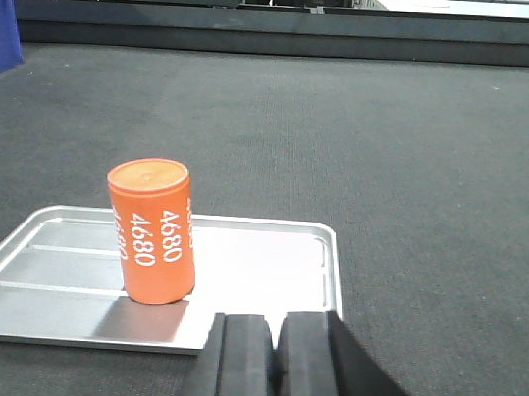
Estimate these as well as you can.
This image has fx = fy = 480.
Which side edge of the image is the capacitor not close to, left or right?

right

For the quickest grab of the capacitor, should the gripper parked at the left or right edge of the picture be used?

left

